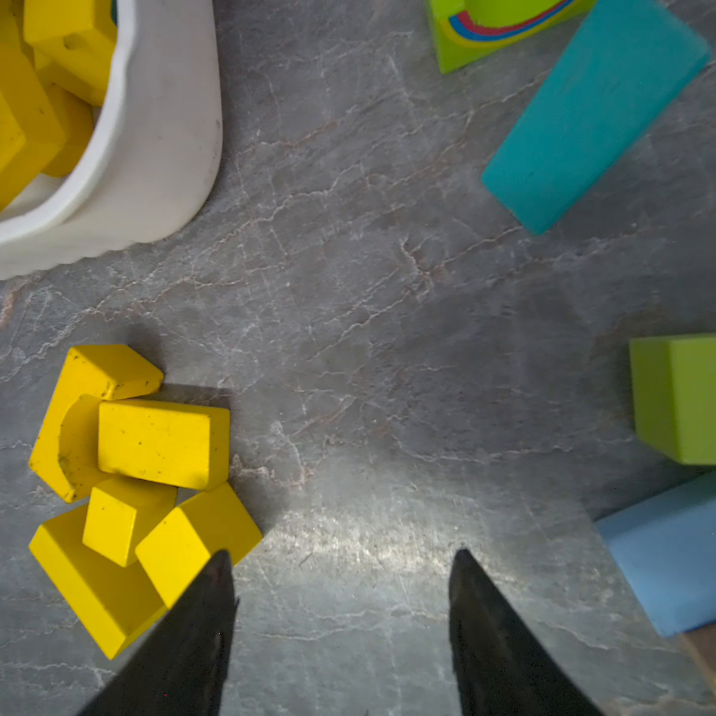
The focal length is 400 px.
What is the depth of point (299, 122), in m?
0.17
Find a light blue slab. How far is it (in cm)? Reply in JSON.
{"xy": [634, 55], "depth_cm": 10.0}
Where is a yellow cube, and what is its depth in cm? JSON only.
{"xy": [209, 525], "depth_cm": 15.5}
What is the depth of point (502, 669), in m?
0.07
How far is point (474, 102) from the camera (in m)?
0.14
